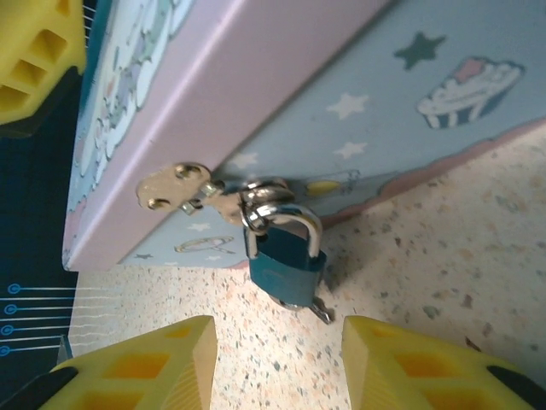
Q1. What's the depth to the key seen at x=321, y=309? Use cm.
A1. 11.9

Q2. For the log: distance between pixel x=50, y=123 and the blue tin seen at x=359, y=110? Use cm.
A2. 71.6

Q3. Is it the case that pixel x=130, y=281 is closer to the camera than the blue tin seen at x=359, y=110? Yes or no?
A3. no

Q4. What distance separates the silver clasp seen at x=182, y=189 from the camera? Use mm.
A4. 72

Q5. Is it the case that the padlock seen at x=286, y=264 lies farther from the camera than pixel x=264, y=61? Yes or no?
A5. yes

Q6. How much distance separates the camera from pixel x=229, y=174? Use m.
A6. 0.071

